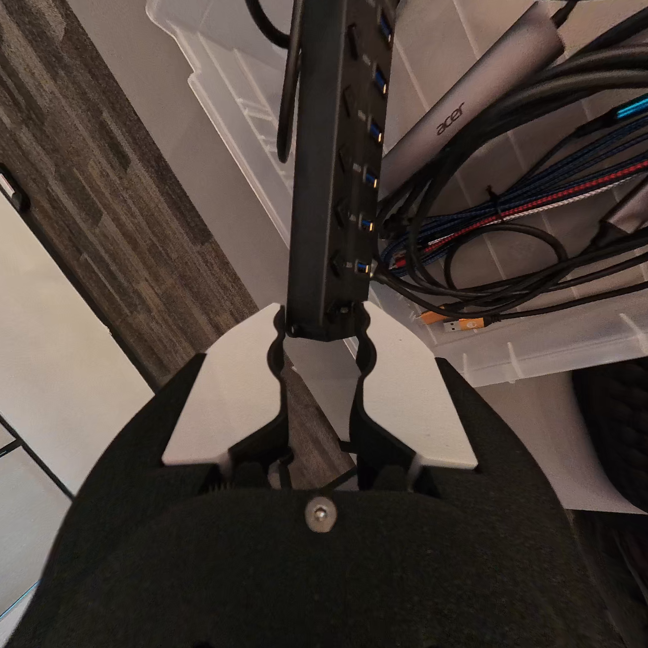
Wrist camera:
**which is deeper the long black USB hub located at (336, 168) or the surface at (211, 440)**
long black USB hub located at (336, 168)

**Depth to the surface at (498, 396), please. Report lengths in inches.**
9.9

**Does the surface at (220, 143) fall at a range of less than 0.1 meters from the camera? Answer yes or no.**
no

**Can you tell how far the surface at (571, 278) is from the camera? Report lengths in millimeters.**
189

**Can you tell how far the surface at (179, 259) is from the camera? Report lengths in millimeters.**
1441

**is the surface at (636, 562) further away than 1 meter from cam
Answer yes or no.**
no

